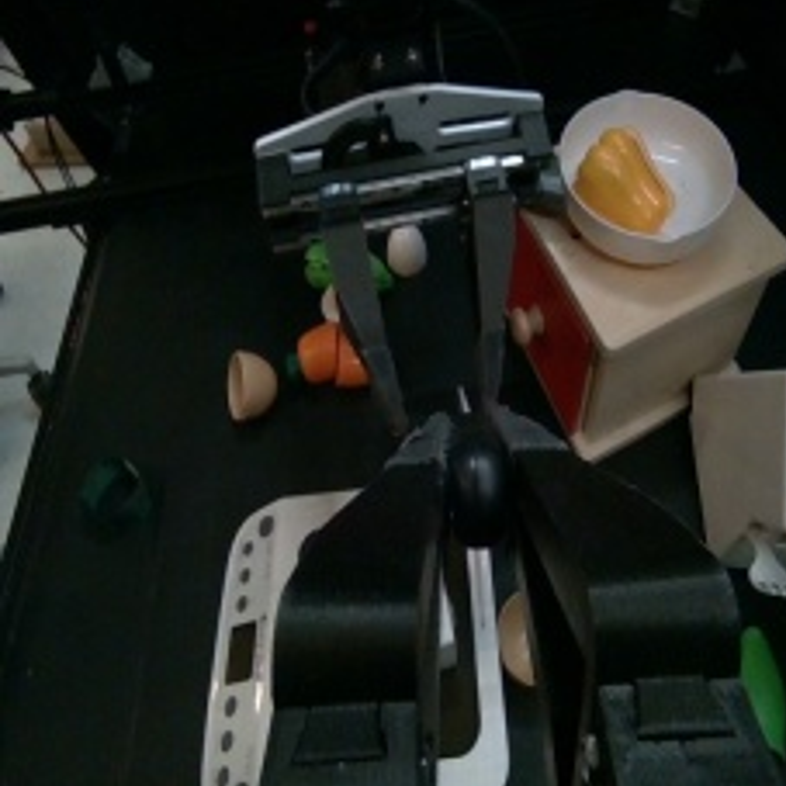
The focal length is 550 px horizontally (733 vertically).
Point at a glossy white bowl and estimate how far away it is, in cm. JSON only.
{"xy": [683, 143], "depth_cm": 37.9}
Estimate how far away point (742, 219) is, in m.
0.371
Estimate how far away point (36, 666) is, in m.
0.357
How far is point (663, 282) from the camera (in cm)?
34.7
